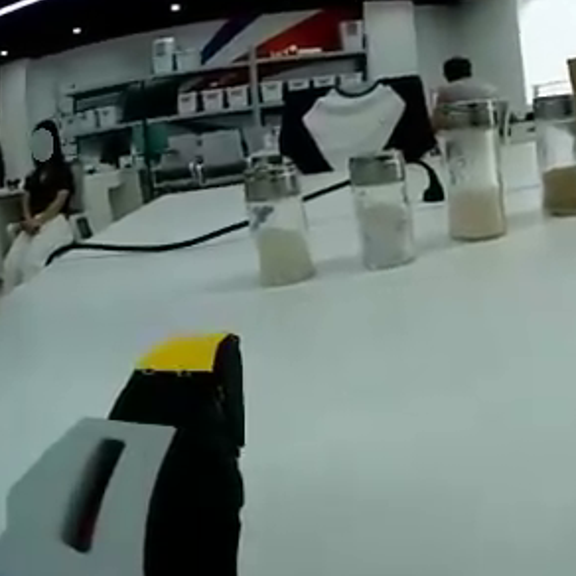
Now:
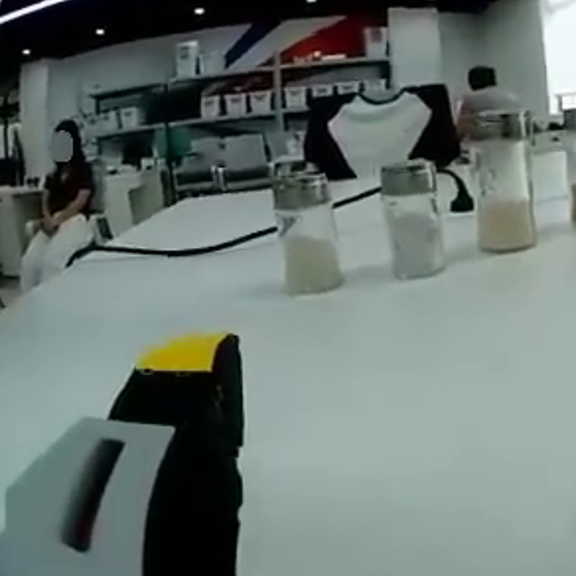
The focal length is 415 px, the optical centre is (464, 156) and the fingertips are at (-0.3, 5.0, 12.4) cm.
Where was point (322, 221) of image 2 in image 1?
[294, 213]
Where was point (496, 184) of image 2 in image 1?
[465, 173]
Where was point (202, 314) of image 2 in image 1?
[180, 309]
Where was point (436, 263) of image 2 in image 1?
[407, 253]
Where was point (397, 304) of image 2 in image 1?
[371, 295]
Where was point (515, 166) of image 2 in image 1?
[485, 155]
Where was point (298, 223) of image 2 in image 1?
[271, 216]
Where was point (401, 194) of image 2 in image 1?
[370, 184]
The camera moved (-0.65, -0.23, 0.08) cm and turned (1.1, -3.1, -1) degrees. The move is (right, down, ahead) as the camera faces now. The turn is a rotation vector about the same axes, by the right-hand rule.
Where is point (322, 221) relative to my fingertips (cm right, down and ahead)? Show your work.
In image 1: (294, 213)
Lens distortion: too large to triangulate
Estimated depth ≈ 28.3 cm
Right of the camera ≈ -10.1 cm
Down from the camera ≈ 4.6 cm
Offset = (right, down, depth) - fingertips = (-10.1, 4.6, 28.3) - (-0.3, 5.0, 12.4) = (-9.8, -0.4, 15.9) cm
Between the fingers? no
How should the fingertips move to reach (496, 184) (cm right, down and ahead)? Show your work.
In image 1: (465, 173)
Lens distortion: small
With the camera's turn undone = (465, 173) rotated by (-1.1, 3.1, 1) degrees = (487, 181)
Disparity in x = 487 - 496 = -9 px, too small to triangulate
Estimated depth ≈ 34.5 cm
Right of the camera = (x - centre x) · depth / focal length = (496 - 464) · 34.5 / 415 = 2.7 cm
Down from the camera = (y - centre y) · depth / focal length = (184 - 156) · 34.5 / 415 = 2.3 cm
Offset = (right, down, depth) - fingertips = (2.7, 2.3, 34.5) - (-0.3, 5.0, 12.4) = (3.0, -2.7, 22.1) cm
Between the fingers? no
